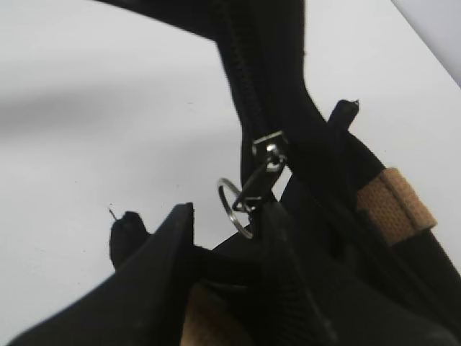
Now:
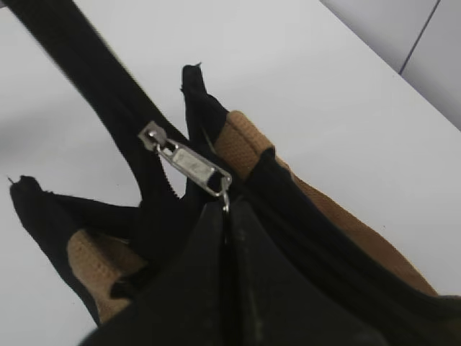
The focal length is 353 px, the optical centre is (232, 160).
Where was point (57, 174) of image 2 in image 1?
[116, 160]
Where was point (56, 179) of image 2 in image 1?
[115, 165]
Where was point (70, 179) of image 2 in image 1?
[129, 169]
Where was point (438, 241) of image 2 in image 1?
out of view
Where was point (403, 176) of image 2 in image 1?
out of view
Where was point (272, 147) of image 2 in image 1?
[434, 225]
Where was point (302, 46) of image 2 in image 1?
[398, 84]
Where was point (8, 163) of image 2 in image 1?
[68, 137]
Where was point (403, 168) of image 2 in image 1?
out of view
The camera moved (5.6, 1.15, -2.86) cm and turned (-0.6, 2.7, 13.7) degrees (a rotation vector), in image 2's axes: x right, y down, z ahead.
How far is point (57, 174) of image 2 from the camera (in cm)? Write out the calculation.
Same point in image 1: (116, 160)
Lens distortion: small
With the camera's turn undone = (116, 160) rotated by (0.6, -2.7, -13.7) degrees = (100, 186)
Shift in x = 100 - 57 = 43 px
Pixels from centre = 100 - 232 = -132 px
Depth = (focal length * move right - pixels from centre * move ahead) / shift = (353 * 5.6 - (-132) * (-2.86)) / 43 = (1976.8 - 377.52) / 43 = 1599.28 / 43 = 37.2 cm
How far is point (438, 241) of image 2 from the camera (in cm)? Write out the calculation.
Same point in image 1: out of view, so can't triangulate
Depth by eye ~ 30.9 cm
